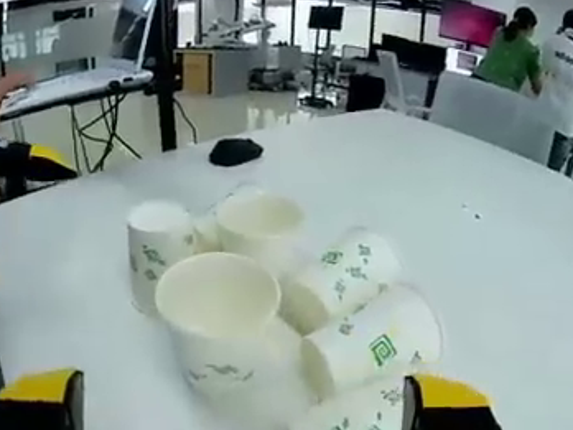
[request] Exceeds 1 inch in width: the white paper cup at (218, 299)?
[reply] Yes.
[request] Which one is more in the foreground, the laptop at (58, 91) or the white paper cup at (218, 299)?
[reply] The white paper cup.
